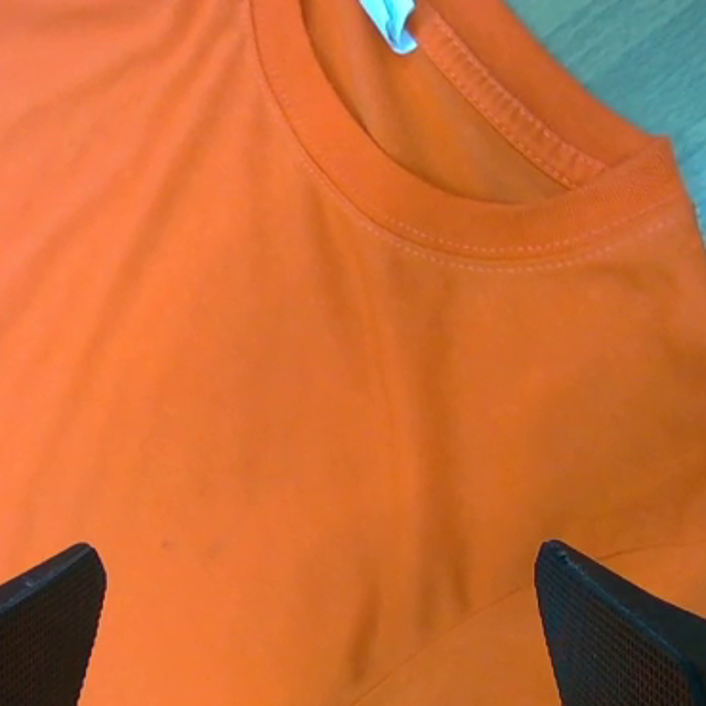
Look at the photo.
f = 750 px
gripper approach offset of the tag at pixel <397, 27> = 193 mm
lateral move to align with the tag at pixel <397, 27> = right 25 mm
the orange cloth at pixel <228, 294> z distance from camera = 294 mm
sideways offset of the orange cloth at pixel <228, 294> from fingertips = left 39 mm
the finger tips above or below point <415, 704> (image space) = above
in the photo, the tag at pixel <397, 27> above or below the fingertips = above
